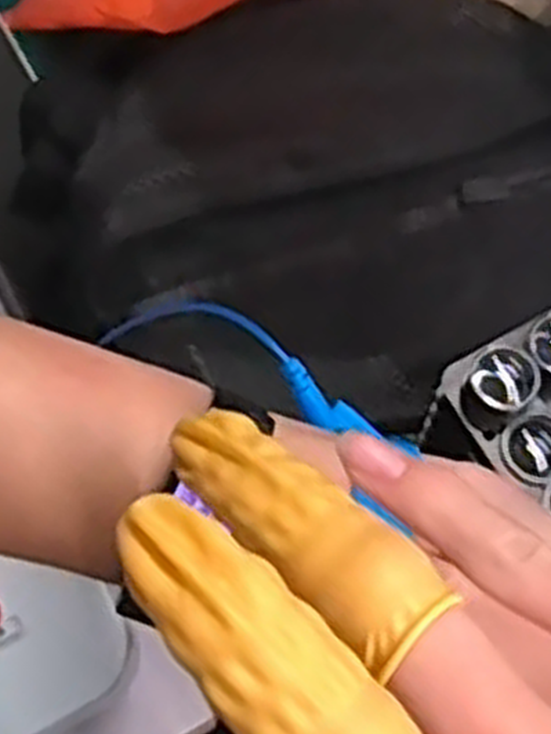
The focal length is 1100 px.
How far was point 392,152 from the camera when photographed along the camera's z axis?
52.0cm

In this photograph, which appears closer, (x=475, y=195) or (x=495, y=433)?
(x=495, y=433)

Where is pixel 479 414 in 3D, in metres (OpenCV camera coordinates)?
(0.069, 0.015, 0.370)

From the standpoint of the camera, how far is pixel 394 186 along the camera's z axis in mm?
518

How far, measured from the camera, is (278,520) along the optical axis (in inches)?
7.10

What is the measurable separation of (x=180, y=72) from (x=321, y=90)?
69 millimetres

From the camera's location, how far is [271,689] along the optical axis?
145 millimetres

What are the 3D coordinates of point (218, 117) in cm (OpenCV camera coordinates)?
(-2.7, -12.0, 51.9)

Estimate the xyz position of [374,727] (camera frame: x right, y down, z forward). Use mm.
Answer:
(13, 45, 144)

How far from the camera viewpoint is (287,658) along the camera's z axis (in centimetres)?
14.5

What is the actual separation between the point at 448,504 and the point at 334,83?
13.88 inches

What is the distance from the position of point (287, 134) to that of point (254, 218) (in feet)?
0.143

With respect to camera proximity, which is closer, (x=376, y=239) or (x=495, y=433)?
(x=495, y=433)

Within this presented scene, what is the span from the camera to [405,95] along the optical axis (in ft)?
1.708

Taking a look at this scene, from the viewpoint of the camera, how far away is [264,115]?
516 millimetres

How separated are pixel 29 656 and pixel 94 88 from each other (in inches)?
11.31

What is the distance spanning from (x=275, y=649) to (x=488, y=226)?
15.48 inches

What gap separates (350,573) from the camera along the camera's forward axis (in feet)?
0.558

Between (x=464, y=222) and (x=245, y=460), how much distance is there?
346 millimetres

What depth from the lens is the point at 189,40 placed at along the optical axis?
1.724 feet
